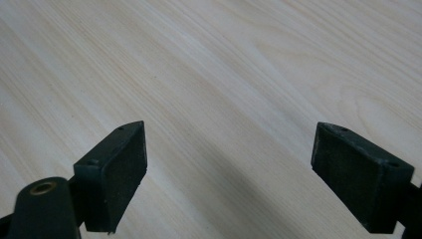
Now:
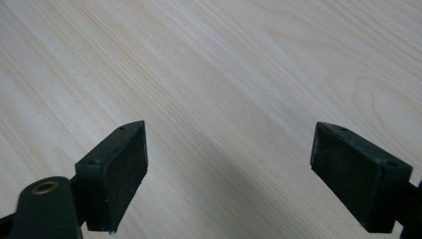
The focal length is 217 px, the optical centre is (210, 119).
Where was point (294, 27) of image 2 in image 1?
[280, 40]
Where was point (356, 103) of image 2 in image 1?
[342, 111]
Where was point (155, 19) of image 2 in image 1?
[149, 36]
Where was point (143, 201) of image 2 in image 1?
[137, 212]
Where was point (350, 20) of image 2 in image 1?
[334, 33]
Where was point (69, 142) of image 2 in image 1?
[65, 156]
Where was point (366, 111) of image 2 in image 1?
[352, 118]
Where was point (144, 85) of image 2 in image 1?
[138, 98]
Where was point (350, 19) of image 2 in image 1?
[334, 32]
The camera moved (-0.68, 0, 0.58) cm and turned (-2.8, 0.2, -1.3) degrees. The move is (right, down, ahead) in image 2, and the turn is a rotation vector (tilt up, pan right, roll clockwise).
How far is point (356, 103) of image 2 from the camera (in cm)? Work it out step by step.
Match in image 1: (342, 111)
Lens distortion: small
With the camera's turn undone = (342, 111) rotated by (2.8, -0.2, 1.3) degrees = (342, 103)
Shift in x = 342 - 356 = -14 px
Pixels from centre = 342 - 210 = 132 px
Depth = (focal length * move right - pixels from centre * move ahead) / shift = (217 * (-0.68) - 132 * 0.58) / (-14) = (-147.56 - 76.56) / (-14) = -224.12 / (-14) = 16.0 cm
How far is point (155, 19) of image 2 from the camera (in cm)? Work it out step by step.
Match in image 1: (149, 36)
Lens distortion: small
With the camera's turn undone = (149, 36) rotated by (2.8, -0.2, 1.3) degrees = (149, 22)
Shift in x = 149 - 155 = -6 px, too small to triangulate
Depth by eye ~ 17.3 cm
